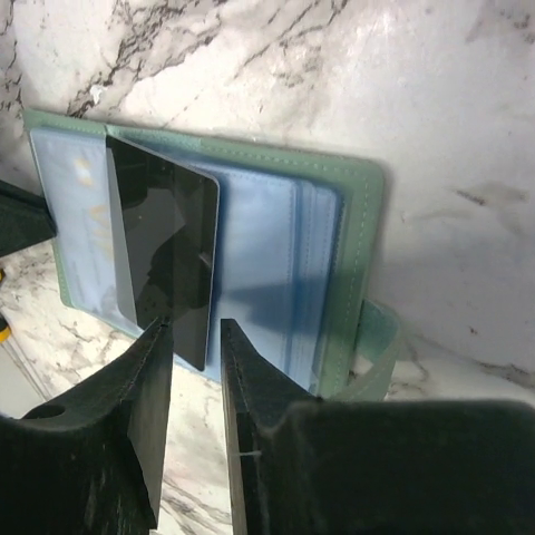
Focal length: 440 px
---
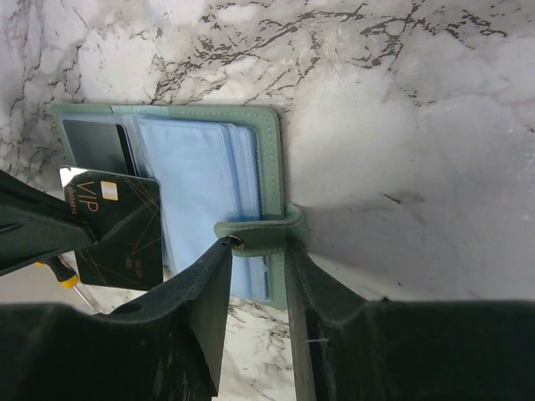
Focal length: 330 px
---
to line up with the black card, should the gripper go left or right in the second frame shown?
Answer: left
